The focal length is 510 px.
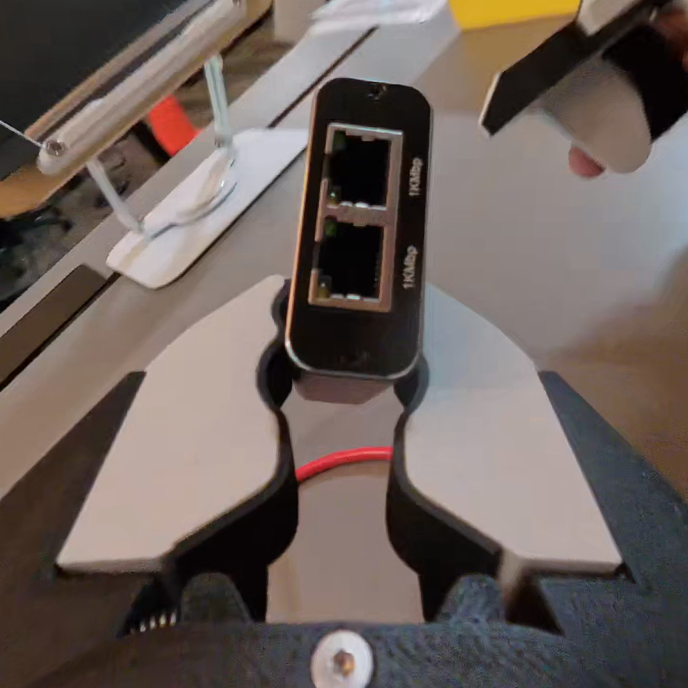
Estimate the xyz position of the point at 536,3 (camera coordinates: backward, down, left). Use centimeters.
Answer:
(-43.1, -30.0, -16.8)

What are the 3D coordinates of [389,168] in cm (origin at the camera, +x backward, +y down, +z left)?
(-8.5, -3.0, -0.8)

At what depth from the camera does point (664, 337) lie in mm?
215

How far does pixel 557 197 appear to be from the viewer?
29.5cm

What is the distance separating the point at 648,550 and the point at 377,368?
1.65 inches

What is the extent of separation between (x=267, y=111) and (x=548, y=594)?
65.9 centimetres

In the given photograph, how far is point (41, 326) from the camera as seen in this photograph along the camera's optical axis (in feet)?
1.76

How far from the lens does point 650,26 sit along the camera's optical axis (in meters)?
0.18

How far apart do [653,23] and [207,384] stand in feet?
0.70

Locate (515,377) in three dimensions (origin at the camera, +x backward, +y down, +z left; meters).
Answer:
(-0.092, 0.006, -0.031)

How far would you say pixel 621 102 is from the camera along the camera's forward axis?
18.8cm

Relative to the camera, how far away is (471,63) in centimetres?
45.1

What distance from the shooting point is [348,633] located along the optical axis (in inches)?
2.14

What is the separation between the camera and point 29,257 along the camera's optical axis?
10.371ft

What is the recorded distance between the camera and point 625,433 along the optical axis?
20.0 centimetres
